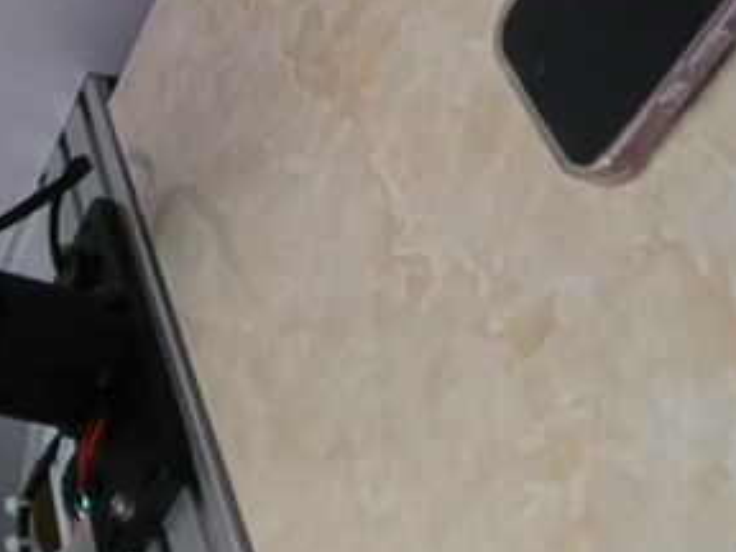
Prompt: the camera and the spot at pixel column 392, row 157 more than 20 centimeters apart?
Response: Yes

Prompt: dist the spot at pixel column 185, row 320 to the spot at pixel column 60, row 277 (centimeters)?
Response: 13 centimeters

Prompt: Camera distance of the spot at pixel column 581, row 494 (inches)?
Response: 12 inches

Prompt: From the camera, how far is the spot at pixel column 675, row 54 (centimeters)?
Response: 31 centimeters

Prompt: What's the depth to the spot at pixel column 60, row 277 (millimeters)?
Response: 646 millimeters

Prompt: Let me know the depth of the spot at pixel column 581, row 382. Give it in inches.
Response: 13 inches

